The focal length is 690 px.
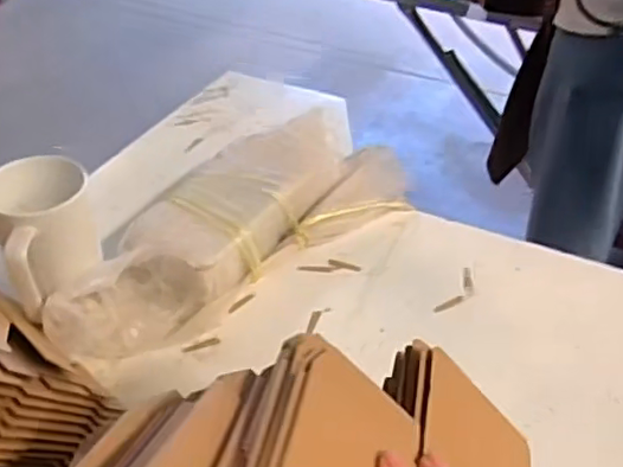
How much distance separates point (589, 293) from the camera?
0.661 m

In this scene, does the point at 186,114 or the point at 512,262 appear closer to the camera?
the point at 512,262

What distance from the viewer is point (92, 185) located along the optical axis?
2.772 feet

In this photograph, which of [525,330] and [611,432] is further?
[525,330]

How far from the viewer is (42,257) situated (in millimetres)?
552

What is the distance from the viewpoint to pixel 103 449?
333mm

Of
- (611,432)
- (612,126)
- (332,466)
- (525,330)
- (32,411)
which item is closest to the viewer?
(332,466)

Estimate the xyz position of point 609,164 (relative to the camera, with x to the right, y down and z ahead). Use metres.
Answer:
(0.435, -0.097, 1.073)

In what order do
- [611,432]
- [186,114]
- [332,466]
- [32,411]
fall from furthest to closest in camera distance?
[186,114]
[611,432]
[32,411]
[332,466]

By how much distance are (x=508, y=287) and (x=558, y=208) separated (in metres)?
0.512

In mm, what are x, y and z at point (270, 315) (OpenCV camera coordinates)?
(-39, 78, 644)

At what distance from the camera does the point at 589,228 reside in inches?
44.96

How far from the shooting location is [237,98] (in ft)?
3.079

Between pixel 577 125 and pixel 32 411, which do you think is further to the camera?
pixel 577 125

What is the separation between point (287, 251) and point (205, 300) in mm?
115

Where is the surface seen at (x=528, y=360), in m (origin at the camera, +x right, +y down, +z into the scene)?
(0.188, 0.112, 0.607)

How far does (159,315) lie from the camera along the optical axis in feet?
2.080

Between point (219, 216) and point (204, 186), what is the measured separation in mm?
46

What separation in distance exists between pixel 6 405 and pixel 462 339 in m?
0.390

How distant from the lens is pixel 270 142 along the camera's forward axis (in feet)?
2.398

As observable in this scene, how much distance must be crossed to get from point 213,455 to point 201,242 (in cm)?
33.8

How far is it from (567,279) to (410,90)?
2063 millimetres

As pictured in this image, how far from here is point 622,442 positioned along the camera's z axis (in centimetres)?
53.8
